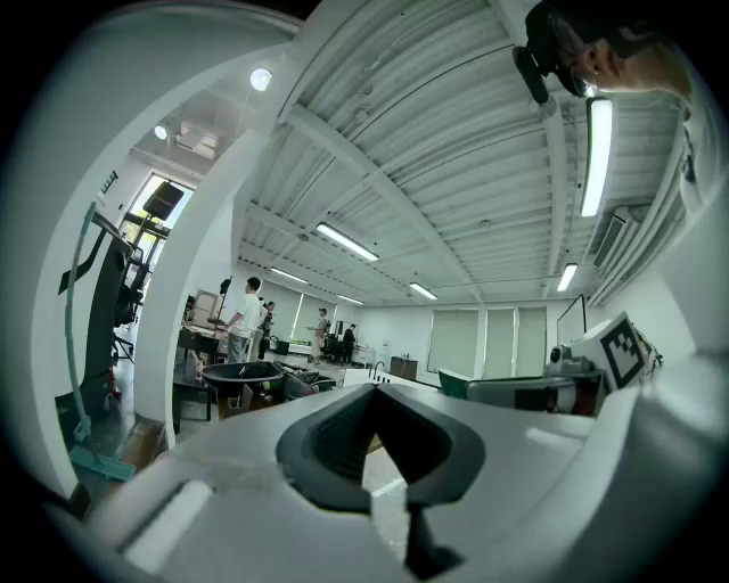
The depth at the surface at <320, 247> is 3.13 m.
The depth at the surface at <262, 320> is 3.33 m.
The surface at <306, 296> is at a depth of 5.30 m.
The distance from the camera to the surface at <263, 335> comes out to 3.34 m.
Looking through the camera, the surface at <285, 267> is about 4.51 m away.
